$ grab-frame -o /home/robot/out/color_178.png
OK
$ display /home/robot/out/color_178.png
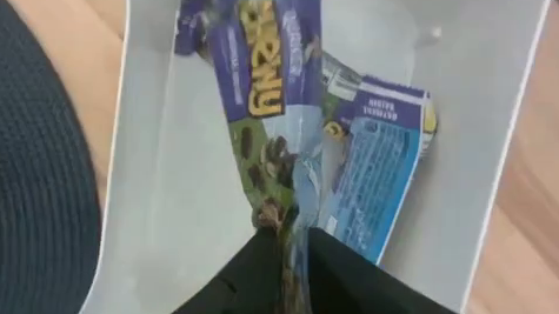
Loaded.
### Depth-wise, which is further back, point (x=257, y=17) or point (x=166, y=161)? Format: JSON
{"answer": "point (x=166, y=161)"}

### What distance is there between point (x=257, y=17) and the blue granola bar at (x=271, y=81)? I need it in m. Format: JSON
{"answer_m": 0.020}

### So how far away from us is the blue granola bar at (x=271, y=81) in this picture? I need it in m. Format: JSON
{"answer_m": 0.108}

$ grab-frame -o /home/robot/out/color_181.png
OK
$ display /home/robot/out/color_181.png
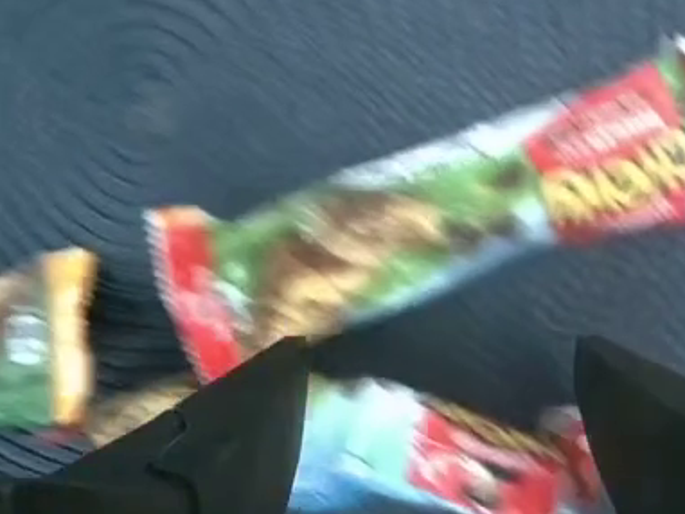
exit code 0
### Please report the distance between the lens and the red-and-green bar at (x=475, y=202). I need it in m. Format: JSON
{"answer_m": 0.120}

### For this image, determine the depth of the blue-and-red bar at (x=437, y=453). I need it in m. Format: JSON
{"answer_m": 0.119}

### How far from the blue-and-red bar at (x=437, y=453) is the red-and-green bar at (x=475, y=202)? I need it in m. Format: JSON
{"answer_m": 0.053}

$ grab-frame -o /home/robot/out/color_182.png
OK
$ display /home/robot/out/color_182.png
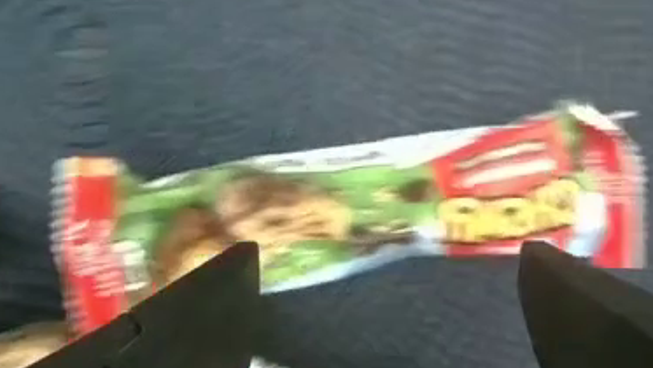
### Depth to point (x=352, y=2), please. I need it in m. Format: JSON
{"answer_m": 0.140}

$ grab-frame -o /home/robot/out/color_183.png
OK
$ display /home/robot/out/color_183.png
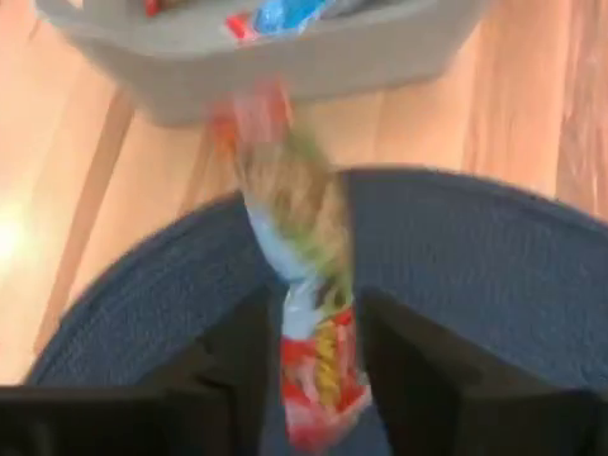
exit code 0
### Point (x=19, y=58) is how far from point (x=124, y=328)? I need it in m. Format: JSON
{"answer_m": 0.185}

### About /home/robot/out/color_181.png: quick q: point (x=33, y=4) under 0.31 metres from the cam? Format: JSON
{"answer": true}

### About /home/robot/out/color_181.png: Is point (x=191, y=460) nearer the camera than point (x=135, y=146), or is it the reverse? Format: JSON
{"answer": "point (x=191, y=460)"}

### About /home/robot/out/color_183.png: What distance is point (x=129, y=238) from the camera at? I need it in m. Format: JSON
{"answer_m": 0.206}

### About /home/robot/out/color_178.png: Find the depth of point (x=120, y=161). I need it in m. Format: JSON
{"answer_m": 0.201}

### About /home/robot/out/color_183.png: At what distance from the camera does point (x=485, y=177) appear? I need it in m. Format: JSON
{"answer_m": 0.205}

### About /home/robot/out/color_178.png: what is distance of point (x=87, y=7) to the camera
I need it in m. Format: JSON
{"answer_m": 0.194}

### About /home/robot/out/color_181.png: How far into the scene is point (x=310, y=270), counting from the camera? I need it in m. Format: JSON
{"answer_m": 0.127}

